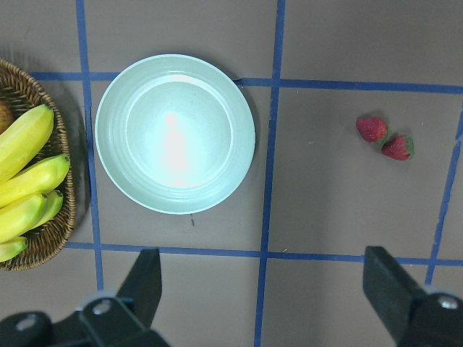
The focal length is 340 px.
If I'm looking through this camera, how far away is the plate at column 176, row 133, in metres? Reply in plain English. The plate at column 176, row 133 sits 0.432 m from the camera.
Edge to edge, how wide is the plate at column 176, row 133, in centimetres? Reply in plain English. In reality, the plate at column 176, row 133 is 19.7 cm wide.
